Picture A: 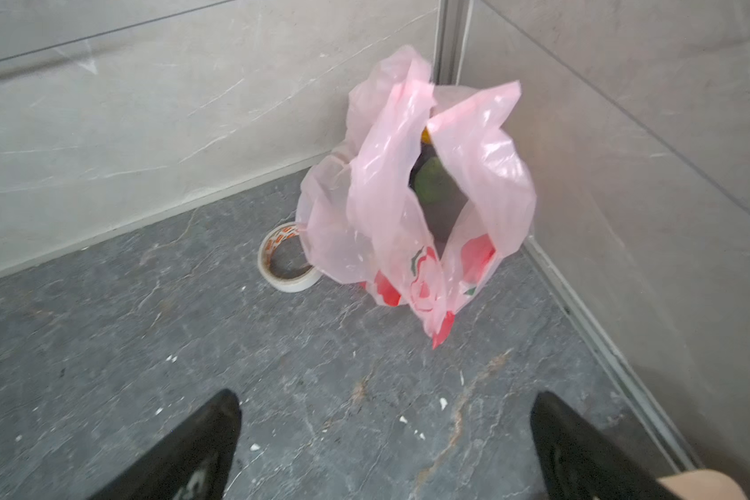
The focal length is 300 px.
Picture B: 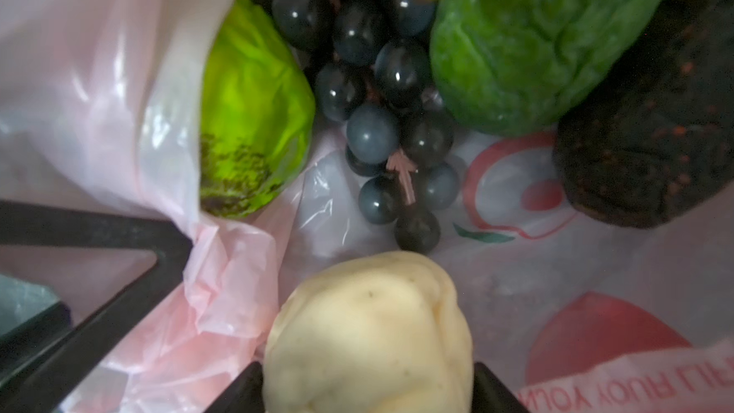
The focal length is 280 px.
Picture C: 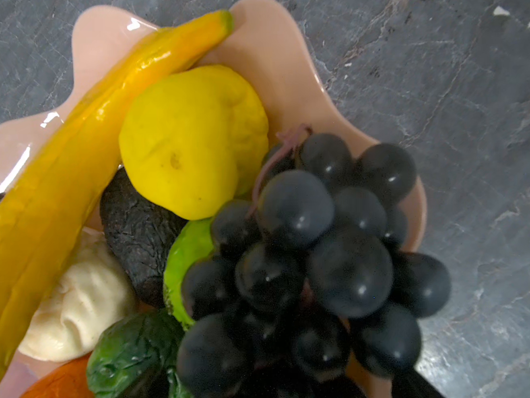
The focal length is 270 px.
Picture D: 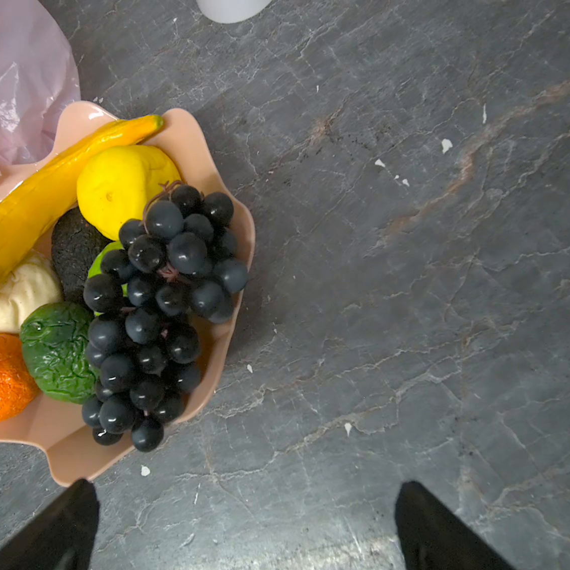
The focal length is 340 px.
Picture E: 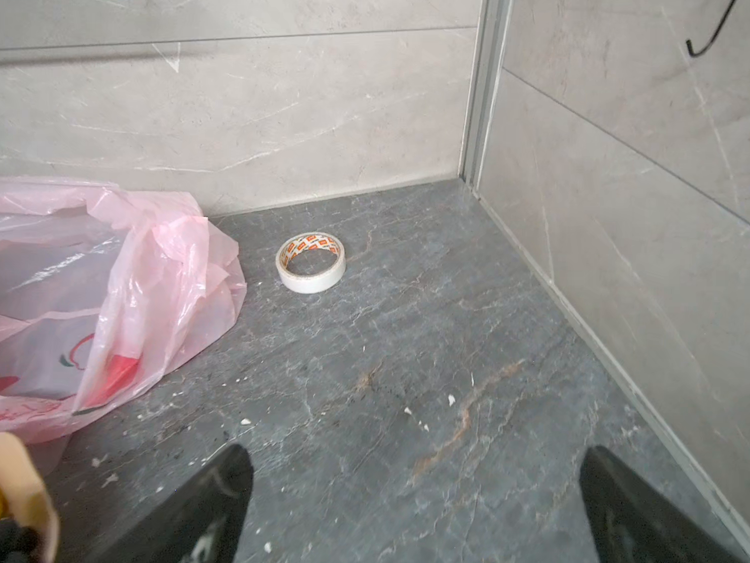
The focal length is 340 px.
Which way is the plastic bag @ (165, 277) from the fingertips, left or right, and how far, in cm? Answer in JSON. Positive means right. {"right_cm": -24}
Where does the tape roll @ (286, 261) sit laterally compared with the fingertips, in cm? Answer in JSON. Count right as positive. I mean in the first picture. {"right_cm": -14}
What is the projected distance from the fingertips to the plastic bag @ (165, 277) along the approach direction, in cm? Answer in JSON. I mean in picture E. {"value_cm": 22}
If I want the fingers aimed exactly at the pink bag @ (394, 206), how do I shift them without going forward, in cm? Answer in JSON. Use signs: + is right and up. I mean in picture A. {"right_cm": 1, "up_cm": 1}
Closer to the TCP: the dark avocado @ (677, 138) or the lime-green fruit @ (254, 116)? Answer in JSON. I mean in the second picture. {"value": "lime-green fruit"}
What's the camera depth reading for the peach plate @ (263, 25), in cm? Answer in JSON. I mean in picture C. {"value_cm": 12}
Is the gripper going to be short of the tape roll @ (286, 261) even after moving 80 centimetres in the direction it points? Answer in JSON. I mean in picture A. {"value": false}
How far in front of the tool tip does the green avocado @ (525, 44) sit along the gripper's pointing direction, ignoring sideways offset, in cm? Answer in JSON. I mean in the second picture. {"value_cm": 2}
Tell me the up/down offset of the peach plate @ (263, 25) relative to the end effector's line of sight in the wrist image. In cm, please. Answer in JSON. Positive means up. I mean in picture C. {"up_cm": 11}
